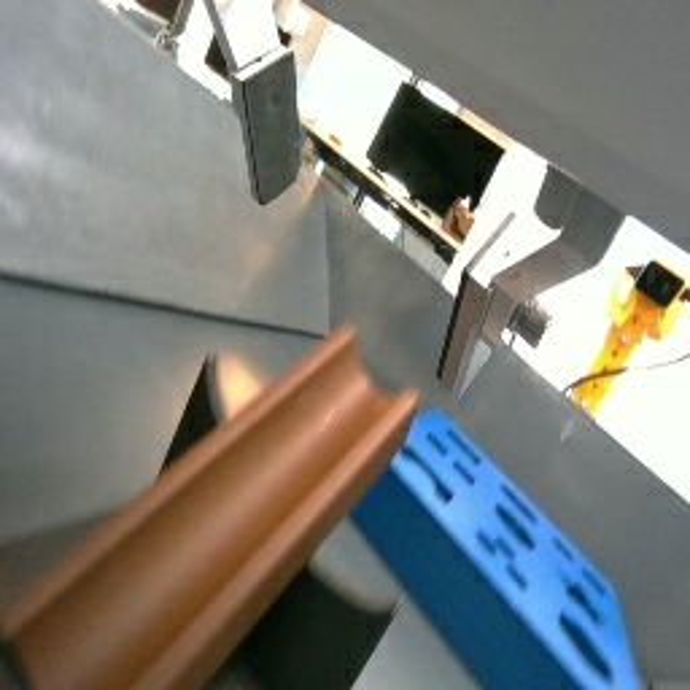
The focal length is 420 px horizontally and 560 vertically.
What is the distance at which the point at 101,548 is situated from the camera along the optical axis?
0.134m

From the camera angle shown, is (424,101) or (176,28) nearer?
(424,101)

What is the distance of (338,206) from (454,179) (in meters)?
1.901

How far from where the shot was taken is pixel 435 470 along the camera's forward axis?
363 millimetres

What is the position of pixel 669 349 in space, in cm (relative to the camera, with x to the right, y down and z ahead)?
(125.8, 1.2, 157.5)

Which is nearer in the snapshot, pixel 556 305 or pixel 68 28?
pixel 68 28

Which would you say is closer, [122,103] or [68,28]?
[68,28]

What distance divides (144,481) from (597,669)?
12.78 inches

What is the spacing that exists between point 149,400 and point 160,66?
28.3cm

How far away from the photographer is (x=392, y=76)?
2678mm

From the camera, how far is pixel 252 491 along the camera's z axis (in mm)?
165

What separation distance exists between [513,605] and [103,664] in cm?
24.3

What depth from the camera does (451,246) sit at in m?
2.216

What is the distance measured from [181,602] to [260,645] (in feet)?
0.171

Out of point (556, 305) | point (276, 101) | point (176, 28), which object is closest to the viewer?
point (276, 101)

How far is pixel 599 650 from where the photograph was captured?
30.3 centimetres

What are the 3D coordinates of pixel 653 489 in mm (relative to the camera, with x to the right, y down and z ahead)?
(362, 124, 477)

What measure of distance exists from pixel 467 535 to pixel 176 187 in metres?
0.357

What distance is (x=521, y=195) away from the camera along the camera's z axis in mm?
1995

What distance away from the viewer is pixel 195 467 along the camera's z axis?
0.505ft

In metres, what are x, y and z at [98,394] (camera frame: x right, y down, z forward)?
(-0.149, 0.023, 0.260)

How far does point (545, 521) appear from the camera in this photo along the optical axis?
45.7 centimetres

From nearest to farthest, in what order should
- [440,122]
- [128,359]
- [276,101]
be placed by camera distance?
1. [276,101]
2. [128,359]
3. [440,122]
